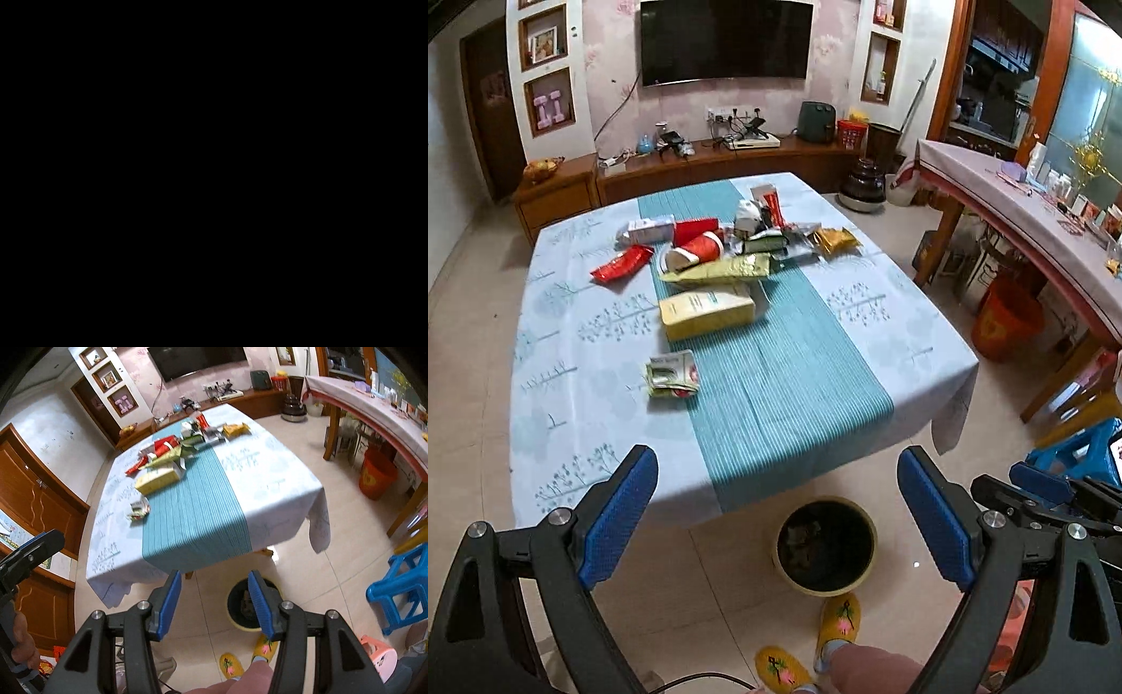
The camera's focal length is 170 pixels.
1. Please identify which of point x=91, y=506 and the gold packet located at x=237, y=429 is nearest the camera.
The gold packet located at x=237, y=429.
2. Next: the clothed table located at x=281, y=496 or point x=116, y=482, which is closer to the camera?
The clothed table located at x=281, y=496.
3. Tell me whether the yellow box located at x=158, y=480 is closer to the camera than the round bin located at x=241, y=607. Answer yes or no.
Yes.
4. Can you tell me which is farther away, point x=183, y=624 or the crumpled wrapper located at x=139, y=508?
Point x=183, y=624.
5. Is point x=250, y=561 less than 0.5m away from where the picture was taken? Answer yes or no.
No.
6. which is deeper point x=162, y=517 or point x=132, y=590
Point x=132, y=590.
